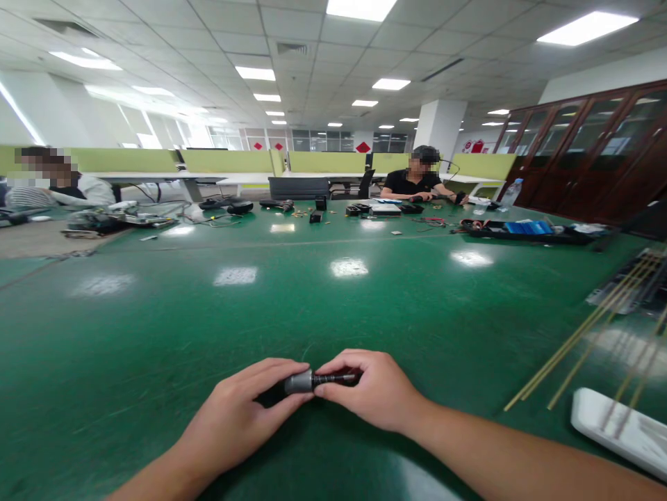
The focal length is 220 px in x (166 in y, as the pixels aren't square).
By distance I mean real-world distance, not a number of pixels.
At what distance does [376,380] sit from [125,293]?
0.59 meters

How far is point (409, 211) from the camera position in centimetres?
114.5

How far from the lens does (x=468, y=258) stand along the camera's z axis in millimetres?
652

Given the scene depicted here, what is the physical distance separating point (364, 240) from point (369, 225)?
210 mm

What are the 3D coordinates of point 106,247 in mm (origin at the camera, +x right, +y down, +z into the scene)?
(-767, -15, 771)

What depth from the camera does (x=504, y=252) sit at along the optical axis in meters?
0.69

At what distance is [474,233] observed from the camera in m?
0.85

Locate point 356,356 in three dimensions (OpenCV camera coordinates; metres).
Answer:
(0.030, 0.177, 0.270)

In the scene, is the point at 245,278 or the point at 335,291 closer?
the point at 335,291

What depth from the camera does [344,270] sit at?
59.7 centimetres

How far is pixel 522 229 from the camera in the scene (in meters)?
0.83

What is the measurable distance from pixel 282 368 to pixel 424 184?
182.9 cm

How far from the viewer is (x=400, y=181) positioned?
1.69m

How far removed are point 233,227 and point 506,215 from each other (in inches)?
57.62

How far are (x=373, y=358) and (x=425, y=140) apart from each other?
22.112 feet

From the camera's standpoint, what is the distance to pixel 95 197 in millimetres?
1689

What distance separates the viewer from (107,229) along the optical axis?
0.90 m

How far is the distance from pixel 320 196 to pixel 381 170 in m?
2.95

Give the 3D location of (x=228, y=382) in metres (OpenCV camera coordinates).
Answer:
(-0.110, 0.183, 0.231)
